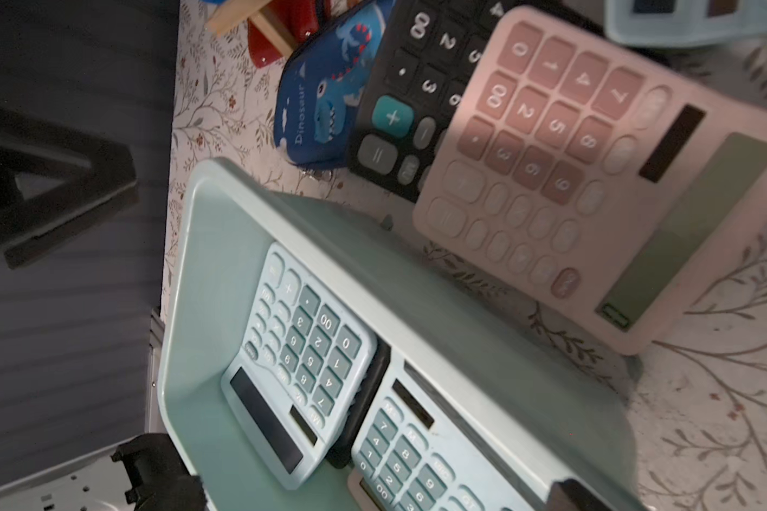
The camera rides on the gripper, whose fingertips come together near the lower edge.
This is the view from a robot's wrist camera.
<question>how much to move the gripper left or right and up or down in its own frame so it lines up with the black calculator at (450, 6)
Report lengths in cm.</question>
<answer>Move 3.5 centimeters to the right and 12.6 centimeters up.</answer>
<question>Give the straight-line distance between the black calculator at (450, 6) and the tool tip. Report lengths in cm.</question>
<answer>roughly 21.3 centimeters</answer>
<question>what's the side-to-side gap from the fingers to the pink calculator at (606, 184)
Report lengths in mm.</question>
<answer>Looks like 118 millimeters to the right.</answer>
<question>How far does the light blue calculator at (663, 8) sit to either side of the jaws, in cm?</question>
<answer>Best guess: 13.2 centimeters to the right.</answer>
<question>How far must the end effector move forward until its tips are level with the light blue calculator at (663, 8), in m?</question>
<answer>0.146 meters in the pointing direction.</answer>
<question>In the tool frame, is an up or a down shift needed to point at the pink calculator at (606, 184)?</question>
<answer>To aim directly at the pink calculator at (606, 184), the end effector must shift, in its own frame, up.</answer>
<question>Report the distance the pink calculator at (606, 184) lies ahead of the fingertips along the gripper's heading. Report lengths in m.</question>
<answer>0.133 meters or so.</answer>
